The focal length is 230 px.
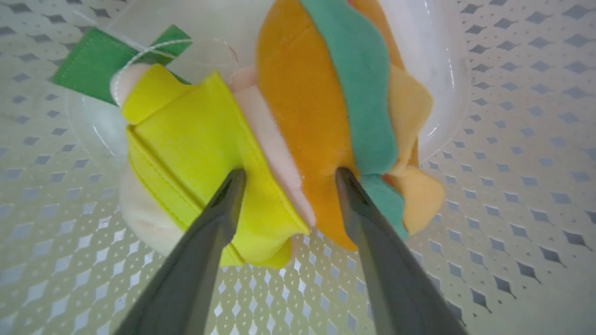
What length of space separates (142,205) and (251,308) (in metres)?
0.096

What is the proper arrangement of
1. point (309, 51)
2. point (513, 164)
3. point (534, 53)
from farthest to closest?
point (513, 164)
point (534, 53)
point (309, 51)

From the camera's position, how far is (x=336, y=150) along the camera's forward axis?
0.095 metres

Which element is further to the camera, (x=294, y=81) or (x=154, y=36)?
(x=154, y=36)

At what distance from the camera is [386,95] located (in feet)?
0.271

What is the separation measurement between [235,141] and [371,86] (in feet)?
0.197

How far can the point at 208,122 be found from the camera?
4.02 inches

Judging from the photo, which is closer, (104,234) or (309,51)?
(309,51)

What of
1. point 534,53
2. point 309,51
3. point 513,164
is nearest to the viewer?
point 309,51

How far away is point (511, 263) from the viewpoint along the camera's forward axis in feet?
0.346

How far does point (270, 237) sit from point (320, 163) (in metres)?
0.048

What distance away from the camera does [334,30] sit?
3.26 inches

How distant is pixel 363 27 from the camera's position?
83mm

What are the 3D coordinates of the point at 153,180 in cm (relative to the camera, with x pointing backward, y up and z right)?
(-11.2, -0.9, -7.1)

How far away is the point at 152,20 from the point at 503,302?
24.0 centimetres

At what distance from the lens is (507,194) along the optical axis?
0.409 ft

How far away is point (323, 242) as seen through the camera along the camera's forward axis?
0.172 metres

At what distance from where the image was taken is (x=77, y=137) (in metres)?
0.144

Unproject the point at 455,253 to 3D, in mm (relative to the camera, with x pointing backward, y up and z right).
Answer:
(-124, -50, 88)

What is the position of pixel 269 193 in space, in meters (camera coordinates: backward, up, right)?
(-0.105, -0.014, -0.012)

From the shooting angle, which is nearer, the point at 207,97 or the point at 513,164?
the point at 207,97

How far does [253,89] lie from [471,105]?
149mm

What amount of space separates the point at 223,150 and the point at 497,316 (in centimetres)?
14.4
